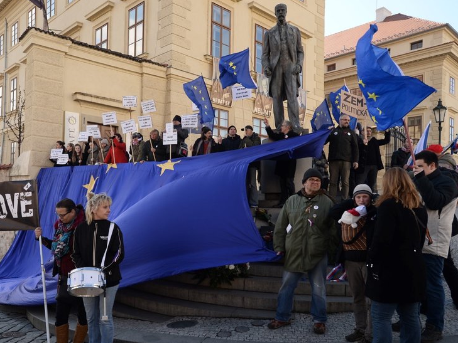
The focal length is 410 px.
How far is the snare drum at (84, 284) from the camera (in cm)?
401.2
